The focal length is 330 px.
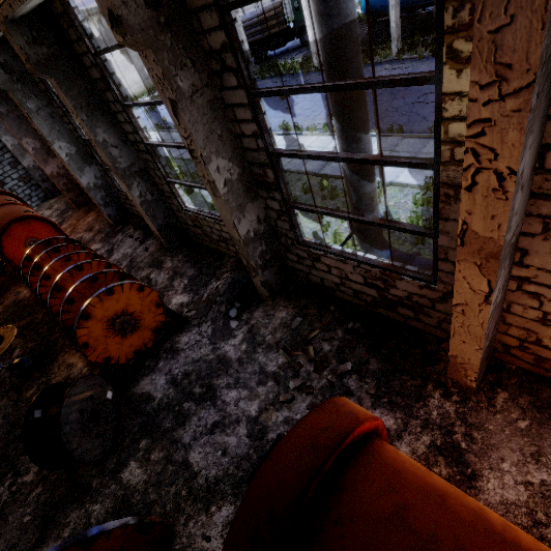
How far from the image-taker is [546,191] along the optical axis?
332cm

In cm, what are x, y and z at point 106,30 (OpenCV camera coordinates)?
(-1722, -2492, 3351)

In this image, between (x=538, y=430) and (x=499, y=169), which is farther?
(x=538, y=430)

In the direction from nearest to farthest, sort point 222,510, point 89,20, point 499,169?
point 499,169
point 222,510
point 89,20

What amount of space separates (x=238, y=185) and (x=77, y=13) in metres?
5.09

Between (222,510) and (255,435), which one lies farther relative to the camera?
(255,435)

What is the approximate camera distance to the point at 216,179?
5832mm

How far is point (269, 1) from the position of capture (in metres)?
41.6

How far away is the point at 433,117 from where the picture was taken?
1303 cm

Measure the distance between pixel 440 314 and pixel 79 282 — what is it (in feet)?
23.8

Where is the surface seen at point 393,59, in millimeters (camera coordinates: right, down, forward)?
(6923, -12738, 19445)

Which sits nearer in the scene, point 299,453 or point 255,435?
point 299,453

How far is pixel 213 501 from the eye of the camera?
5322mm

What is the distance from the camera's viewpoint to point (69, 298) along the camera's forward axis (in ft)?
23.6

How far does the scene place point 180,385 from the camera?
7.14 metres

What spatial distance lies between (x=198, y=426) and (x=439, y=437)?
4194 millimetres

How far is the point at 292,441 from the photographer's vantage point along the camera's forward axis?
3.31m

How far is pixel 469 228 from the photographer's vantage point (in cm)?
324

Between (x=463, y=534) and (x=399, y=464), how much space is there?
2.39 ft

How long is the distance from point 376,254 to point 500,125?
4.83m

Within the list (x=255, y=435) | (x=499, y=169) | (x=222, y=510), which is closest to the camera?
(x=499, y=169)

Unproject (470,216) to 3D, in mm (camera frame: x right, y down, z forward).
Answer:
(1855, -558, 3147)

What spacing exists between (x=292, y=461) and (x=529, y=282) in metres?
3.58
